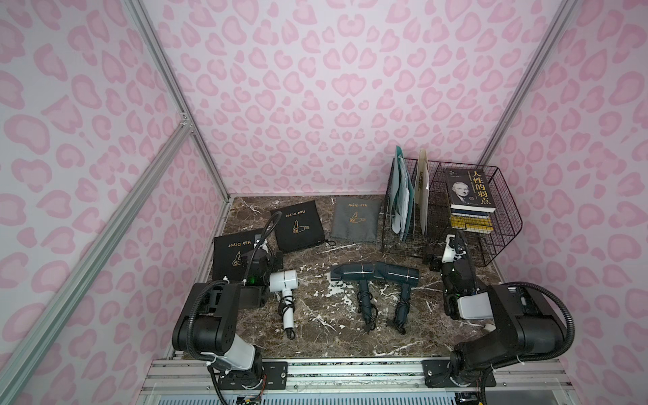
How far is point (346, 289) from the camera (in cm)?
93.1
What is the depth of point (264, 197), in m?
1.239
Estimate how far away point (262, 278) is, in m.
0.741
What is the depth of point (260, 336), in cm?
82.6
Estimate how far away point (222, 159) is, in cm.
111.8
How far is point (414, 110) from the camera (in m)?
0.959
